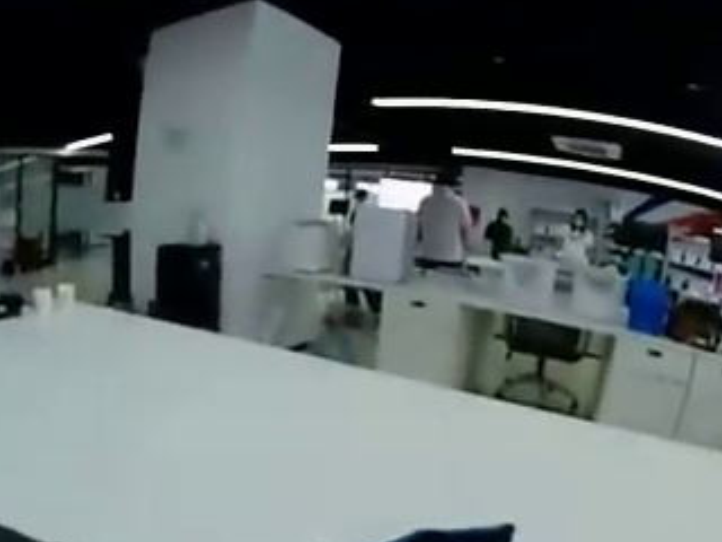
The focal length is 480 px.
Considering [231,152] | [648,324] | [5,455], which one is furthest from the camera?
[231,152]

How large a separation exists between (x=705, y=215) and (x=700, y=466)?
6.525 m

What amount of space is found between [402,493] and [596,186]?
667.9 centimetres

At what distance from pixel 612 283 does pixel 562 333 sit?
98.9 cm

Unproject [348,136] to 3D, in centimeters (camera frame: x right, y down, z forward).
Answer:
(-18.1, -195.2, 672.1)

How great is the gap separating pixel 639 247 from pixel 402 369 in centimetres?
446.1

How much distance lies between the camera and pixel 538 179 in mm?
6536

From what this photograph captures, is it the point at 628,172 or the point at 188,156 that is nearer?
the point at 188,156

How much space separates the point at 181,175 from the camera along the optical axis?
299.2 cm

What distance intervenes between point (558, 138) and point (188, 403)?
617.6 centimetres

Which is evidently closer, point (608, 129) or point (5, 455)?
point (5, 455)

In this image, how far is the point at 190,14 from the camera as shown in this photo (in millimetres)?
2911

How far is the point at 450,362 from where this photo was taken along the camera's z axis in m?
2.356

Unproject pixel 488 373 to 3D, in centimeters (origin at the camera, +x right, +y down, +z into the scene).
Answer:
(88.3, 69.1, 316.5)

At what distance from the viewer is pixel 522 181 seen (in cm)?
662.4

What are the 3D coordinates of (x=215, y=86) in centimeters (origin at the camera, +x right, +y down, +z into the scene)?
(-91.9, -122.3, 284.1)

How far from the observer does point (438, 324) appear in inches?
92.06

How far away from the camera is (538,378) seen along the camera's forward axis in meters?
3.107

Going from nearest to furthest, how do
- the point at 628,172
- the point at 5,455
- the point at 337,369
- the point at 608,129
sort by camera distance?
the point at 5,455 < the point at 337,369 < the point at 608,129 < the point at 628,172

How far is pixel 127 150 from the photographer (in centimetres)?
328.4

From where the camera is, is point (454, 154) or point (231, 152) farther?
point (454, 154)

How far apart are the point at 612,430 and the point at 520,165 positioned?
6.306 metres

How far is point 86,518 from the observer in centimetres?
42.6
